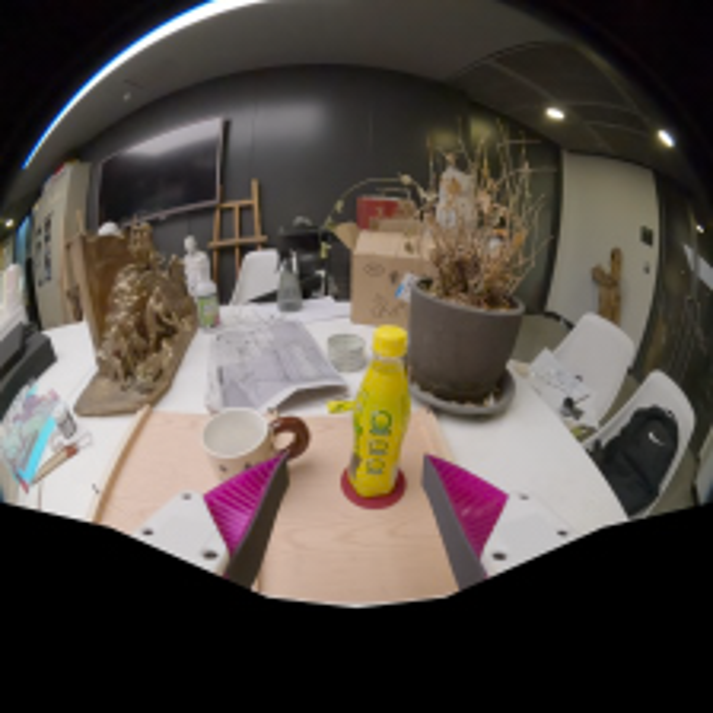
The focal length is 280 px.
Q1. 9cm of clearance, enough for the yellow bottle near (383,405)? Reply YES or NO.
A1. YES.

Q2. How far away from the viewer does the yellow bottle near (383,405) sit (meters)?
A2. It's 0.260m away.

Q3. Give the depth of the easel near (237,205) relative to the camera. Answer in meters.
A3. It's roughly 1.936m from the lens.

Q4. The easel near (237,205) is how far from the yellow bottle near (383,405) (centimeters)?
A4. Straight line: 236.6cm.

